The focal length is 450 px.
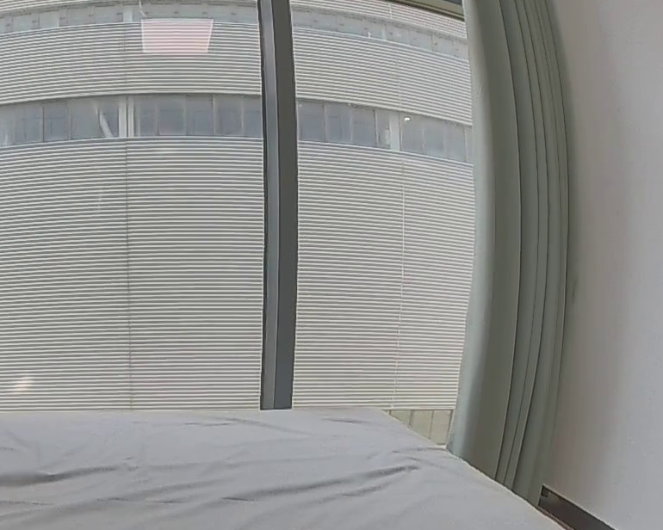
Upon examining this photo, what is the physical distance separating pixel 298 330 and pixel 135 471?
0.820 meters

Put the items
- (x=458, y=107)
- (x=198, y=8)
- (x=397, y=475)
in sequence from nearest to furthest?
(x=397, y=475), (x=198, y=8), (x=458, y=107)

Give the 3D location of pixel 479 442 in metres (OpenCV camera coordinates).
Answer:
(0.574, 0.605, 1.623)

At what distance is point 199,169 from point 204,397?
2.671ft

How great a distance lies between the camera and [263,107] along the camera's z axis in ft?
5.469

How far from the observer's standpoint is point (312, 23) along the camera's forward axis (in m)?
1.709

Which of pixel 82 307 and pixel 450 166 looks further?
pixel 450 166

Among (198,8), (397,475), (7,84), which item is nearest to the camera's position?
(397,475)

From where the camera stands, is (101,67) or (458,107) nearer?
(101,67)

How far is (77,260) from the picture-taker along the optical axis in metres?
1.380

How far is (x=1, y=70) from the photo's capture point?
1336 mm

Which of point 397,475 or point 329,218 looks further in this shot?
point 329,218

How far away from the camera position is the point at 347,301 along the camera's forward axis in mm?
1614

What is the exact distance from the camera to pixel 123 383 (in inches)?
55.01

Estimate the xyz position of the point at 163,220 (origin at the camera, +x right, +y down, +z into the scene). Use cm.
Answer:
(-56.2, -17.2, 151.0)

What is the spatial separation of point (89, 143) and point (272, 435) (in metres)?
1.159

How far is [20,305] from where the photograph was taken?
128.3 cm

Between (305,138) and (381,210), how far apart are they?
357 mm

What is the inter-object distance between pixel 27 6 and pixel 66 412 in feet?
5.022

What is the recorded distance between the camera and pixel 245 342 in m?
1.587

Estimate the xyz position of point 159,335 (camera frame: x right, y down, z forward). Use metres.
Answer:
(-0.583, 0.228, 1.467)

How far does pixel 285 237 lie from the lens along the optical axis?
5.000ft

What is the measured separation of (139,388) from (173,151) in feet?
2.789
